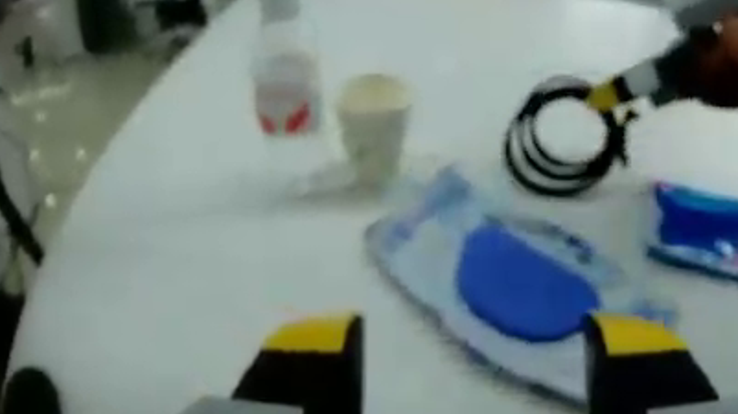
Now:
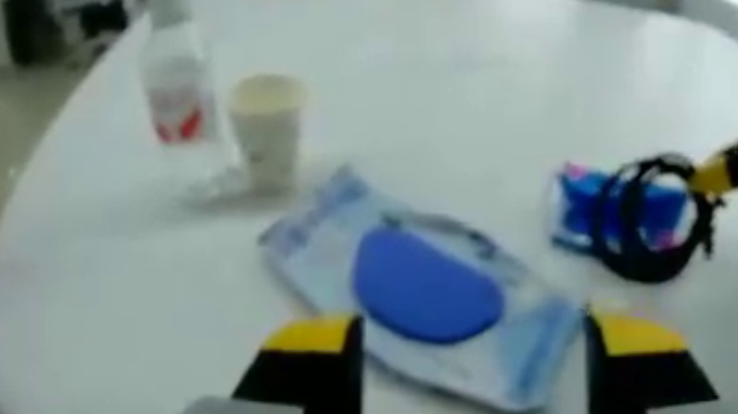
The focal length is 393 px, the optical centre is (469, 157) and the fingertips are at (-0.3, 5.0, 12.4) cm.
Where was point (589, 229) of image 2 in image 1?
[682, 240]
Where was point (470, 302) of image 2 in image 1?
[568, 303]
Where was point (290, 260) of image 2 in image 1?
[395, 254]
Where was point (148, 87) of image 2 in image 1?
[256, 79]
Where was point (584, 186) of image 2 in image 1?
[677, 199]
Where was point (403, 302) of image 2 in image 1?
[505, 300]
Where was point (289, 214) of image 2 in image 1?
[395, 210]
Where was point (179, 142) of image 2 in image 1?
[284, 135]
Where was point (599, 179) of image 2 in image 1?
[689, 193]
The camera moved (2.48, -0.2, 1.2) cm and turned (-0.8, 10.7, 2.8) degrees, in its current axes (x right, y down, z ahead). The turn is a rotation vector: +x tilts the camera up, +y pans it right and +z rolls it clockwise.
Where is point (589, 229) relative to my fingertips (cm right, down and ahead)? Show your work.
Same point in image 1: (682, 240)
Lens distortion: too large to triangulate
Depth by eye ~ 31.3 cm
Right of the camera ~ 10.0 cm
Down from the camera ~ 6.0 cm
From the fingertips = (right, down, depth) - fingertips = (10.0, 6.0, 31.3) - (-0.3, 5.0, 12.4) = (10.3, 1.0, 18.9) cm
Would closing now pinch that exact spot? no
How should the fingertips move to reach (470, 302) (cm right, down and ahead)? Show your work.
Same point in image 1: (568, 303)
Lens distortion: too large to triangulate
Depth by eye ~ 24.5 cm
Right of the camera ~ 0.1 cm
Down from the camera ~ 9.5 cm
From the fingertips = (right, down, depth) - fingertips = (0.1, 9.5, 24.5) - (-0.3, 5.0, 12.4) = (0.4, 4.5, 12.1) cm
Would closing now pinch that exact spot? no
